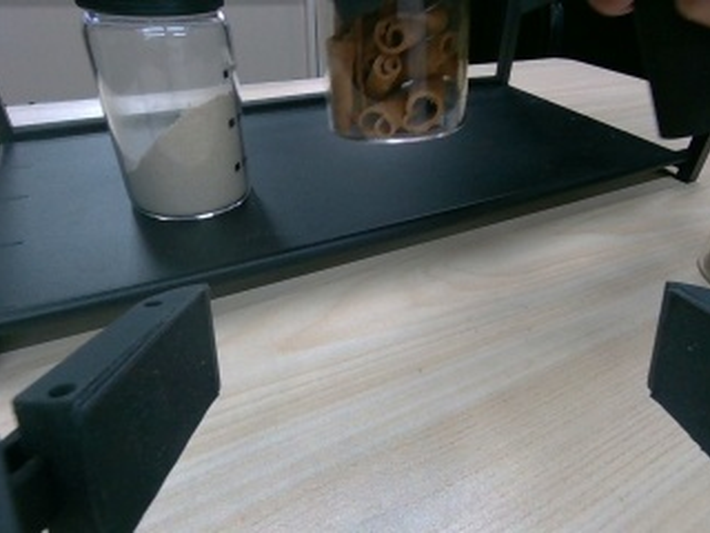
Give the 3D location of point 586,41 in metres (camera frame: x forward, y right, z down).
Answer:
(1.149, 0.579, -0.563)

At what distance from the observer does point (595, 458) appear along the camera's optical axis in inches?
5.65

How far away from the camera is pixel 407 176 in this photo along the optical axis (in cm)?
28.2

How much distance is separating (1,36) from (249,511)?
1576mm

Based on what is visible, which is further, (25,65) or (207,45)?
(25,65)

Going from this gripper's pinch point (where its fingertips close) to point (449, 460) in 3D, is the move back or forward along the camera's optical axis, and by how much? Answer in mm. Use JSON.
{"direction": "forward", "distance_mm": 33}

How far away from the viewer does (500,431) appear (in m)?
0.152

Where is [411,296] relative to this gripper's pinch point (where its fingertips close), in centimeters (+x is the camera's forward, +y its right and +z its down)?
(9.9, 0.6, 0.7)

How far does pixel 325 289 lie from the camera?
0.700 ft

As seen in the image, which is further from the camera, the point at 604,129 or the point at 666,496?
the point at 604,129

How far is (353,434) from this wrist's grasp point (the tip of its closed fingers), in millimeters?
65

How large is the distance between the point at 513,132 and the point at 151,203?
0.247 m

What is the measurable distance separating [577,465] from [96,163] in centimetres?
29.0

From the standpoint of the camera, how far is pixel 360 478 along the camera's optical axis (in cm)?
14.1

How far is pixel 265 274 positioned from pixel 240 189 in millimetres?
65

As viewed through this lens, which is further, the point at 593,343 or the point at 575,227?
the point at 575,227

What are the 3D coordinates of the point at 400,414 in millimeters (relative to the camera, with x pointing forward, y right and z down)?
(159, 15, 49)

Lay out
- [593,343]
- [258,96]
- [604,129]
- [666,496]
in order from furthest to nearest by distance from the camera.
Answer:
[258,96] → [604,129] → [593,343] → [666,496]

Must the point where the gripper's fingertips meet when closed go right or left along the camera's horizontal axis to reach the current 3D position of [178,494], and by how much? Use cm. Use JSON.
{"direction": "left", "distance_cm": 6.9}

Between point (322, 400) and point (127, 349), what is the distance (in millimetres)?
102

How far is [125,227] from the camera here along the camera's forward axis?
9.19 inches

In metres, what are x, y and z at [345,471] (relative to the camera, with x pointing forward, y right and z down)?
(0.142, -0.003, 0.061)

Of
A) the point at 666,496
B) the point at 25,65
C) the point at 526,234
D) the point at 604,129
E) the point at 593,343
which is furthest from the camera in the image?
the point at 25,65

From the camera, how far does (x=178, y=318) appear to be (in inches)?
3.21

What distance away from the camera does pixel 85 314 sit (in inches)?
7.11

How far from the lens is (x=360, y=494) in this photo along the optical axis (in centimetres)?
13.7

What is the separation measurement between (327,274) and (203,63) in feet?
0.341
